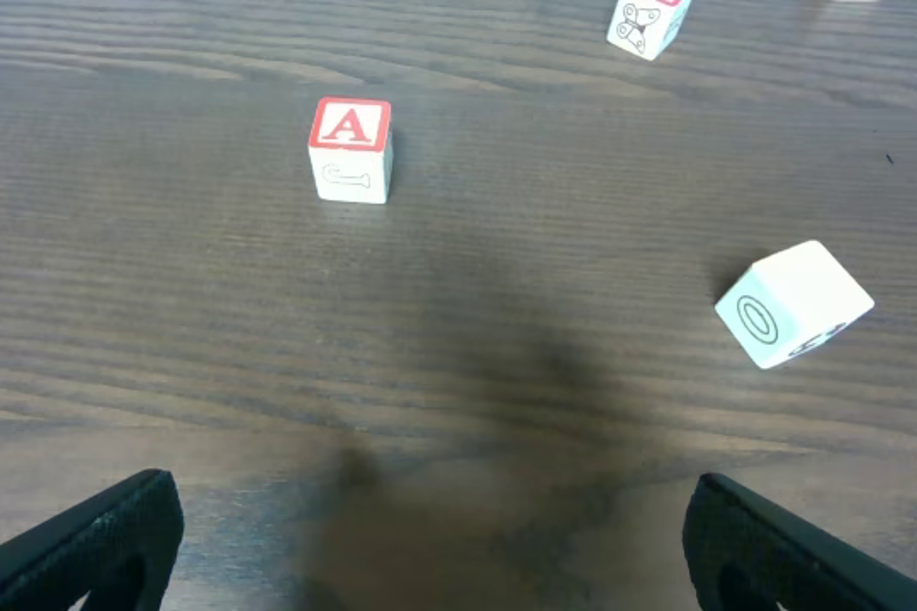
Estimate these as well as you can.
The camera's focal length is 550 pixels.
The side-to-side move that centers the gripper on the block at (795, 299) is 12.4cm right.
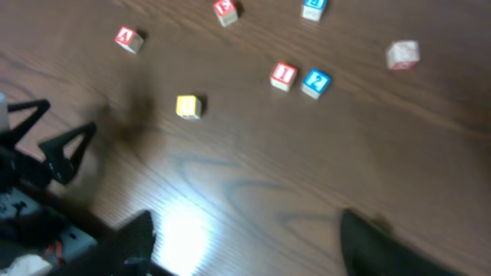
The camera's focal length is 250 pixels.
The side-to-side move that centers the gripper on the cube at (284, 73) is 6.1cm right.
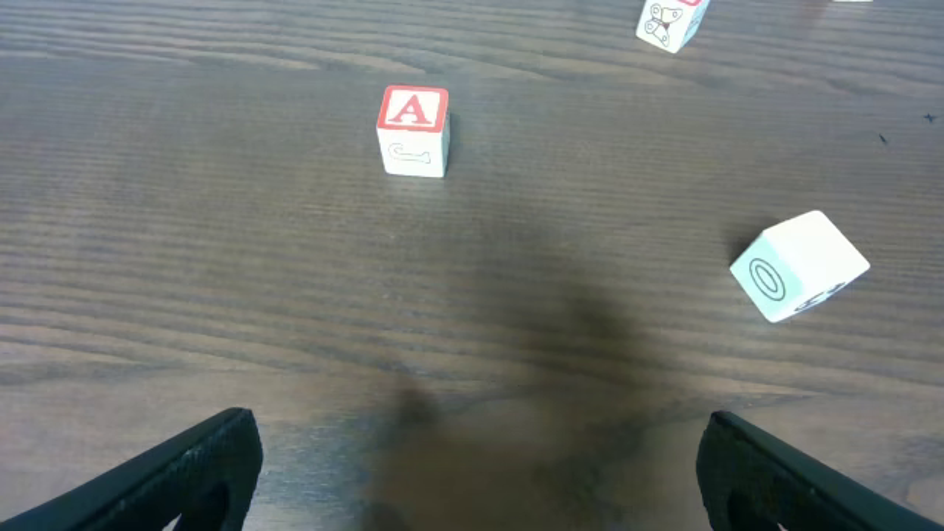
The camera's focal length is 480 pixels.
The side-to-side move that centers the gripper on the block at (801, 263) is 12.6cm right.
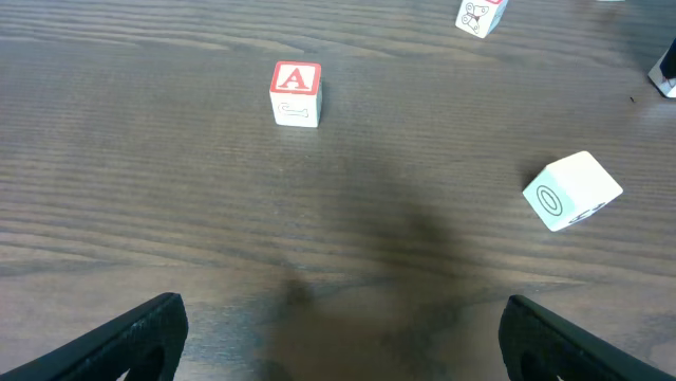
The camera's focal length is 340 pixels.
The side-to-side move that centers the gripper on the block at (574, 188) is 12.6cm right.
